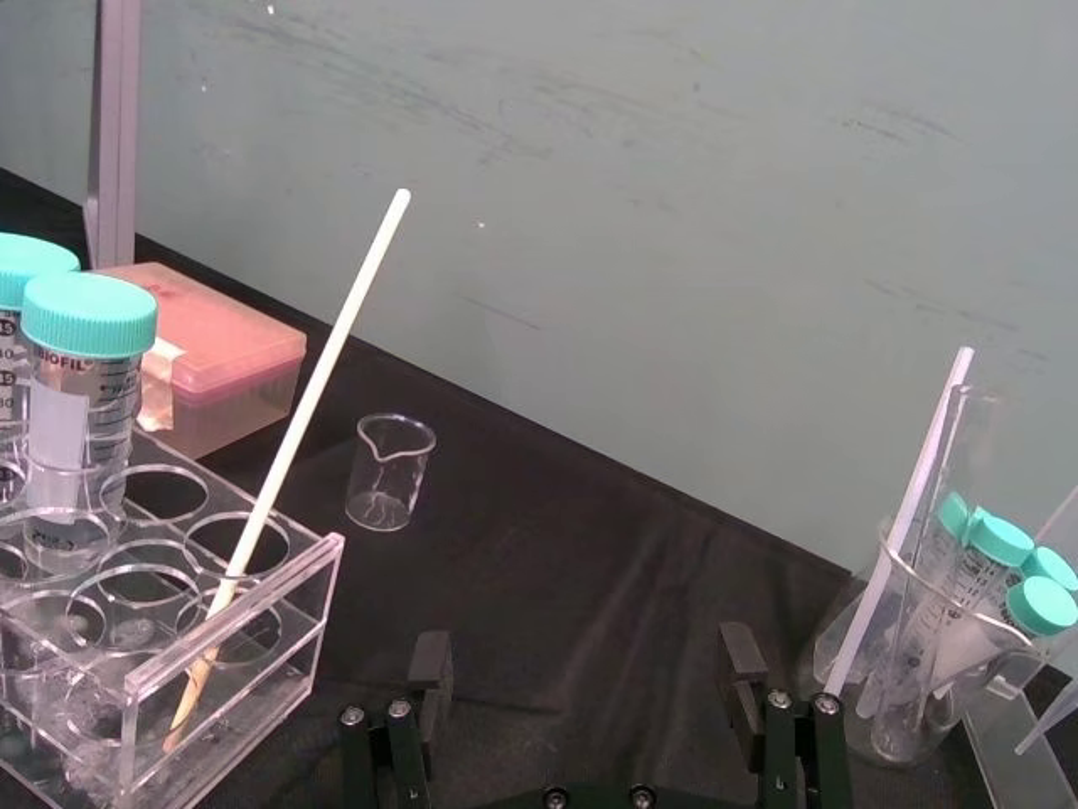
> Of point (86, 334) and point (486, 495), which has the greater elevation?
Point (86, 334).
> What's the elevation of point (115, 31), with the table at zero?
166 millimeters.
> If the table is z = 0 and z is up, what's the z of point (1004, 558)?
116 millimeters.
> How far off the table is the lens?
226 millimeters.
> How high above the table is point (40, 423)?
88 millimeters.
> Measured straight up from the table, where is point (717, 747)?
0 millimeters.
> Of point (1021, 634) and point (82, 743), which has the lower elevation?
Point (82, 743).
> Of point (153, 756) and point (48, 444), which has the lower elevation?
Point (153, 756).
